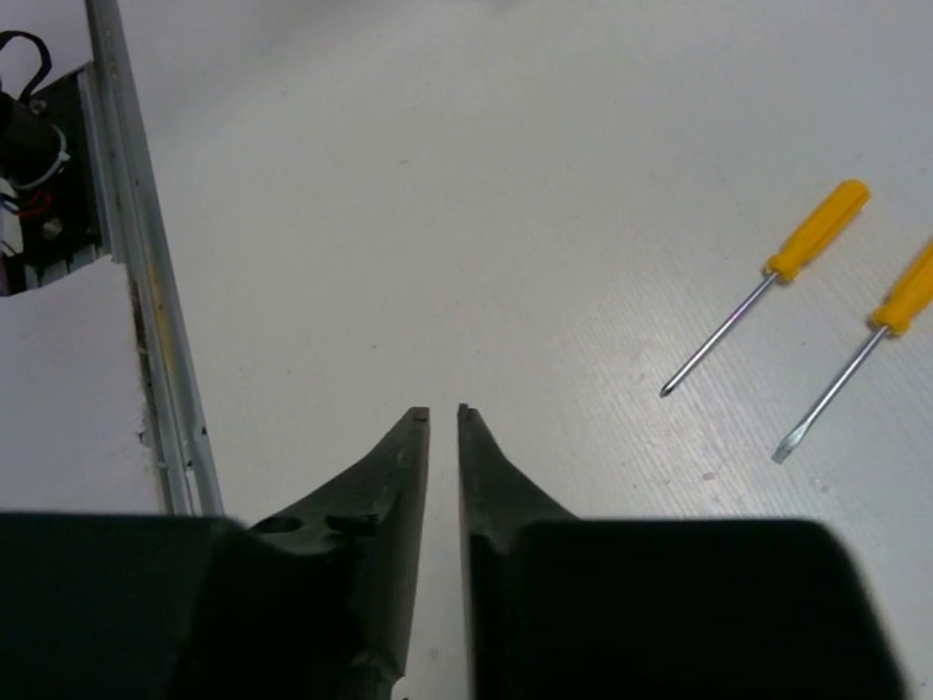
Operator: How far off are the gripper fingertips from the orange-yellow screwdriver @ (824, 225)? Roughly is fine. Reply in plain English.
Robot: Straight-line range from the fingertips to the orange-yellow screwdriver @ (824, 225): 281 mm.
